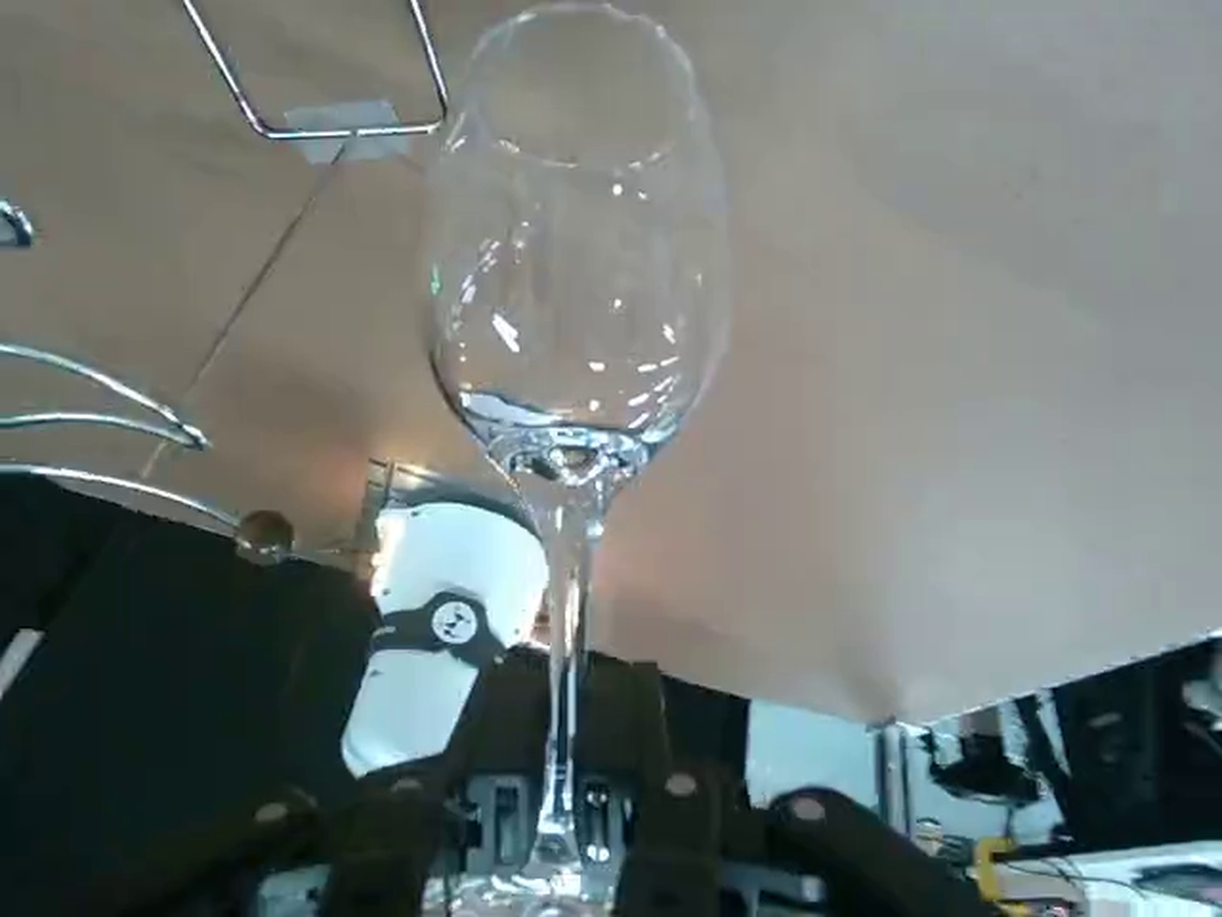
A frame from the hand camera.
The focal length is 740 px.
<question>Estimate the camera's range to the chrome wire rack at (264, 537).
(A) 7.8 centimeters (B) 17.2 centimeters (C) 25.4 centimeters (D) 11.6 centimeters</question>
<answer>(C) 25.4 centimeters</answer>
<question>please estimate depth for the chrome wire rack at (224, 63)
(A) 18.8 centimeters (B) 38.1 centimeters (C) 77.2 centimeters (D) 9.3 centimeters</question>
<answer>(B) 38.1 centimeters</answer>
